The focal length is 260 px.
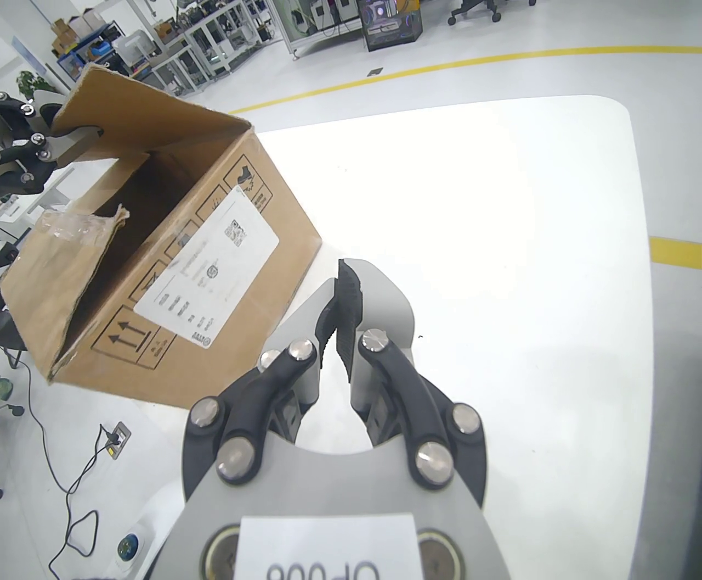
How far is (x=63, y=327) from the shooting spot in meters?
0.15

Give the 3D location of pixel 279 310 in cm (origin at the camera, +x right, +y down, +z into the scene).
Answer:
(-7.1, 3.4, 29.7)

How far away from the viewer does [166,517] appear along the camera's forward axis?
501 millimetres

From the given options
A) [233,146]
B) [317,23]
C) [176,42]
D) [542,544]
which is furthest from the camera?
[176,42]

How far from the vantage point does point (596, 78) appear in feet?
3.94

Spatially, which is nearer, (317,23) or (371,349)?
(371,349)

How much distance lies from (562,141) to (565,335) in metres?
0.25

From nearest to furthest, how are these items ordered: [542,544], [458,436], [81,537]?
[458,436] → [542,544] → [81,537]

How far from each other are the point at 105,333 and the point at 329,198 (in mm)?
320

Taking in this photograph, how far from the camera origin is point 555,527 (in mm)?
145

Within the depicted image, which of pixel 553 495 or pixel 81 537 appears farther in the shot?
pixel 81 537

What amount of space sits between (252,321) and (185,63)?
17.976 ft

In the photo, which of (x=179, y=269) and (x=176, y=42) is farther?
(x=176, y=42)

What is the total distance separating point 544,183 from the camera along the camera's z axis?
0.28 metres

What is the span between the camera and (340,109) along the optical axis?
1.91 metres

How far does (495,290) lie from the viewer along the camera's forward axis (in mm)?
239

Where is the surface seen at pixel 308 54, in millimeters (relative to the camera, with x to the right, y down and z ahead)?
(-388, -2584, 2907)

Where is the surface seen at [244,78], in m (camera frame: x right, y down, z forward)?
(-1.269, -2.619, 3.315)

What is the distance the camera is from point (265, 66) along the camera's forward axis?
10.748 ft

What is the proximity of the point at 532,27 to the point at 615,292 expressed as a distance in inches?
101.37

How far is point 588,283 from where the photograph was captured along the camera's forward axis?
21.1 cm

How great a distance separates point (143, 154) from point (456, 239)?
14.21 inches

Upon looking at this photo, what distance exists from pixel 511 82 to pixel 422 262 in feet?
5.91
